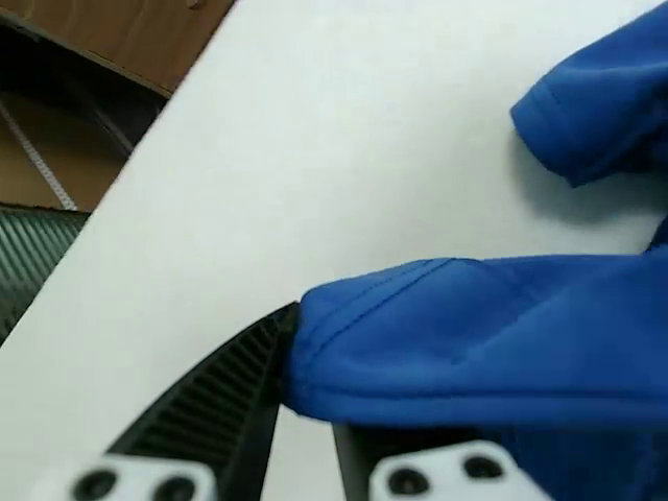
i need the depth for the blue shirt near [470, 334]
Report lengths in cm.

11 cm

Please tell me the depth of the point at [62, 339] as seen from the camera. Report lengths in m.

0.34 m

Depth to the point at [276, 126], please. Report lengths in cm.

27 cm

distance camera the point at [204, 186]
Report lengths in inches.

11 in

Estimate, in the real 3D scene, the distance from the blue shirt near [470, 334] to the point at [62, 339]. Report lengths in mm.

326 mm

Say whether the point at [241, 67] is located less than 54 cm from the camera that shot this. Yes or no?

yes

